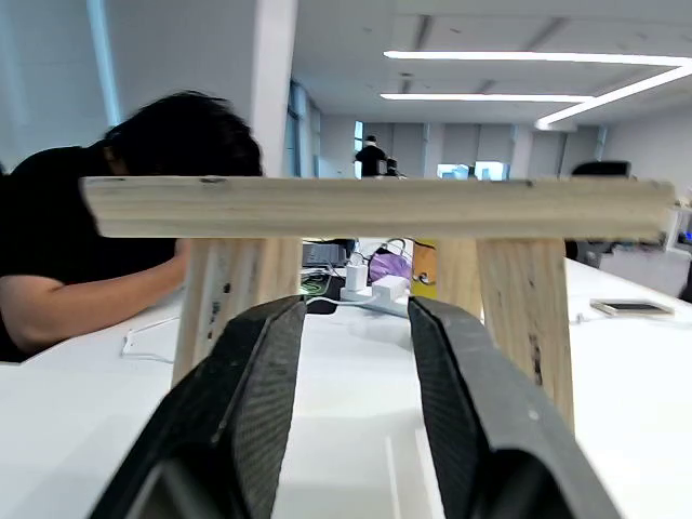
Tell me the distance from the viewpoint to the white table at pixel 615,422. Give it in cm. 33.9
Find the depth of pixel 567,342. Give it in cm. 16.1
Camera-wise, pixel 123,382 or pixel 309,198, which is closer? pixel 309,198
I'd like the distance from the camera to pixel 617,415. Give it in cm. 34.9
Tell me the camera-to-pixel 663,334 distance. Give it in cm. 55.0
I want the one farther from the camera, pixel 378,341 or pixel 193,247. pixel 378,341
